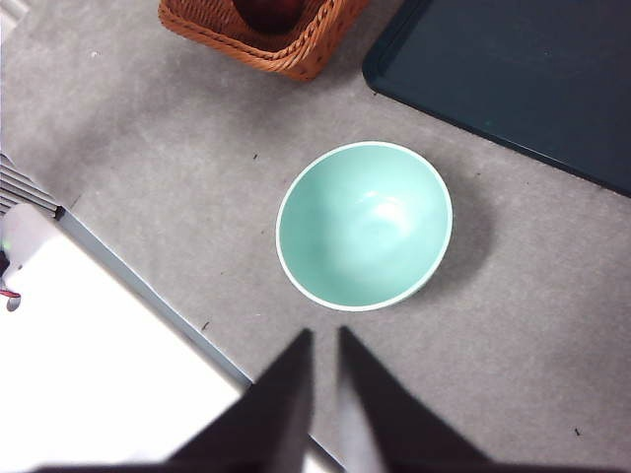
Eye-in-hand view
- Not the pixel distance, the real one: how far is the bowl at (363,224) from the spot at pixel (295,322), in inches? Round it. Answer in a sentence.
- The real-world distance between the bowl at (363,224) and the spot at pixel (295,322) is approximately 4 inches.
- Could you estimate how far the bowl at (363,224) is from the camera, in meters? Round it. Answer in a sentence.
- The bowl at (363,224) sits 0.35 meters from the camera.
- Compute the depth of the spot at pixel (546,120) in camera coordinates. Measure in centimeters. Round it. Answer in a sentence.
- Relative to the camera, the spot at pixel (546,120) sits at a depth of 33 centimeters.
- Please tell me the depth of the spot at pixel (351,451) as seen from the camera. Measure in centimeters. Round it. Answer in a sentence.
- From the lens, the spot at pixel (351,451) is about 10 centimeters away.
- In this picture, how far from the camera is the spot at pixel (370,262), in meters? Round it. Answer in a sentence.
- The spot at pixel (370,262) lies at roughly 0.34 meters from the camera.
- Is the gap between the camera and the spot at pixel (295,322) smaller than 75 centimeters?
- yes
